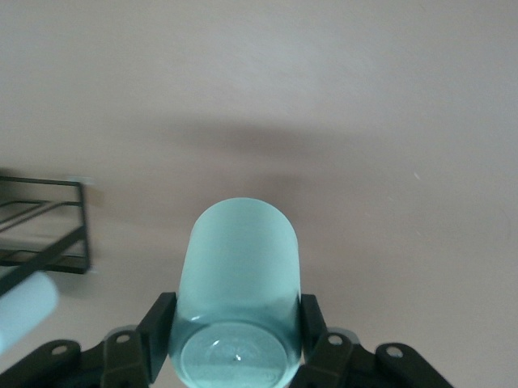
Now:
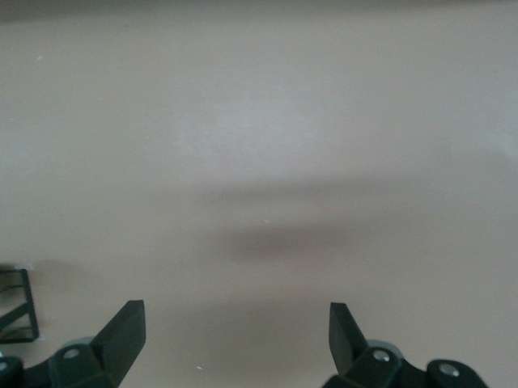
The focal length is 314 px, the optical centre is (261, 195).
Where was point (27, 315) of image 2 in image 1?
[81, 242]
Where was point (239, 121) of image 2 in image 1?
[425, 24]
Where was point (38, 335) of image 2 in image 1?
[90, 267]
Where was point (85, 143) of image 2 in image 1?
[191, 16]
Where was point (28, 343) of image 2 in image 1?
[80, 274]
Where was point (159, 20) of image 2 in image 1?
out of view
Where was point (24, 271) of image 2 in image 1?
[81, 185]
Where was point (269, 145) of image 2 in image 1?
[456, 69]
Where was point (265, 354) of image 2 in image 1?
[362, 330]
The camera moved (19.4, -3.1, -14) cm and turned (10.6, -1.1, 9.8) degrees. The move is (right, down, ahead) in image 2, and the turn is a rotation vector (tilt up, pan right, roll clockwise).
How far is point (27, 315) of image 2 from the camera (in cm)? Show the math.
In image 1: (81, 242)
Lens distortion: small
Without the rotation = (81, 242) rotated by (-10.6, 1.1, -9.8) degrees = (95, 334)
Parallax in x = 95 − 27 = 68 px
Pixels from centre = 95 − 261 = -166 px
Depth = (focal length × move right − pixels from centre × move ahead) ÷ parallax = (314 × 19.4 − (-166) × (-14)) ÷ 68 = (6091.6 − 2324) ÷ 68 = 3767.6 ÷ 68 = 55.4 cm
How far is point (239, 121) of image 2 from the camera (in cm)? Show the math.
In image 1: (425, 24)
Lens distortion: small
Without the rotation = (425, 24) rotated by (-10.6, 1.1, -9.8) degrees = (394, 69)
Parallax in x = 394 − 239 = 155 px
Pixels from centre = 394 − 261 = 133 px
Depth = (focal length × move right − pixels from centre × move ahead) ÷ parallax = (314 × 19.4 − 133 × (-14)) ÷ 155 = (6091.6 − (-1862)) ÷ 155 = 7953.6 ÷ 155 = 51.3 cm
